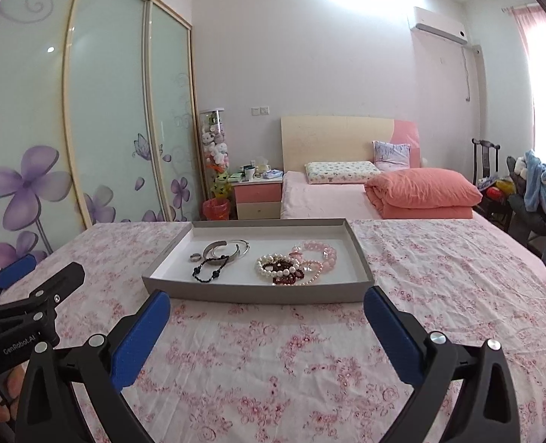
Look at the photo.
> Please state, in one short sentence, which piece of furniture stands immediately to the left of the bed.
A small nightstand stands immediately to the left of the bed.
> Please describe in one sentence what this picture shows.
The picture shows a bedroom in which a shallow tray of bracelets rests on a floral-covered surface before a gripper, with a bed and a wardrobe with floral doors in the background.
> Distance of the nightstand located at column 259, row 197 from the lens in centimeters? Round it. Don't use digits.
two hundred seventeen centimetres
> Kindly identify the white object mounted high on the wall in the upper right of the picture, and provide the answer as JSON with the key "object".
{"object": "air conditioner"}
